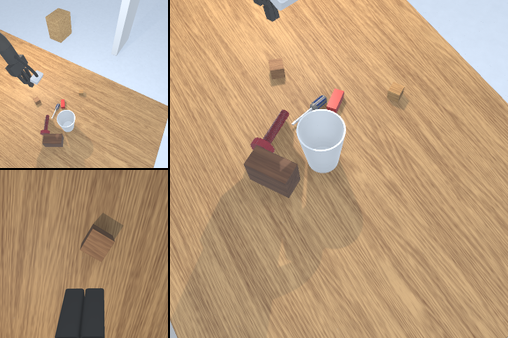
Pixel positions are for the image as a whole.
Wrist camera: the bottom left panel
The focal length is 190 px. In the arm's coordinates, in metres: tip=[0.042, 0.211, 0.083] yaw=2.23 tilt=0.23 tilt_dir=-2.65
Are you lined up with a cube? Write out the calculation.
Cube: at (97, 243)
Going straight down, the gripper lands at: (91, 237)
Gap right in the image ≈ 0.007 m
Gap up in the image ≈ -0.008 m
Image right, in the arm's axes = (cos(yaw), sin(yaw)) = (cos(2.23), sin(2.23)) = (-0.612, 0.790)
Image up, in the arm's axes = (-sin(yaw), cos(yaw)) = (-0.790, -0.612)
Move = gap right × image right + gap up × image up = 0.007 × (-0.612, 0.790) + (-0.008) × (-0.790, -0.612) = (0.002, 0.010) m
New position = tip + move = (0.042, 0.211) + (0.002, 0.010) = (0.044, 0.221) m
Length of the move = √(0.002² + 0.010²) = 0.010 m
Lined up (within 0.02 m)? 0.010 < 0.02, so yes
